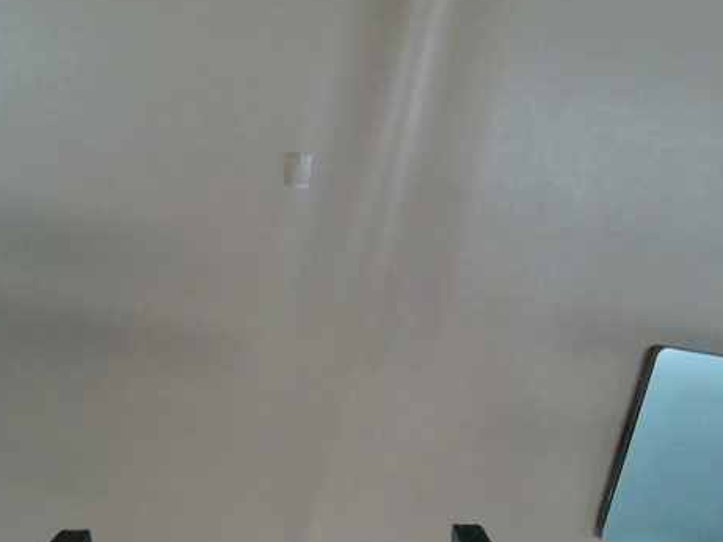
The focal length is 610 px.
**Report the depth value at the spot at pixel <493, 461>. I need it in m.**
0.603 m

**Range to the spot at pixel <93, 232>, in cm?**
52.6 cm

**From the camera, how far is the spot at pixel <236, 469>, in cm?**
57.5 cm

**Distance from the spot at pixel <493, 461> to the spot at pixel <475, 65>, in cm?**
37.2 cm

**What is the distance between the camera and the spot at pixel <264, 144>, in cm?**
53.1 cm

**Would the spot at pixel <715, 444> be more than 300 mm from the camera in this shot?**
Yep

